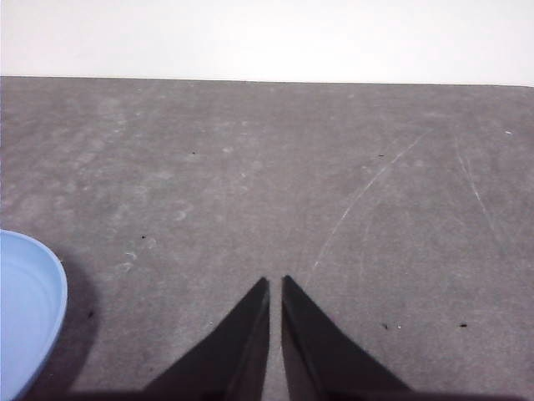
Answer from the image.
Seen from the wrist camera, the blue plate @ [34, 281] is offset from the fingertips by 169 mm left.
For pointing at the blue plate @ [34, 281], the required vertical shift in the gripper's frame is down.
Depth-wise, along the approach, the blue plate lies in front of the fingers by 123 mm.
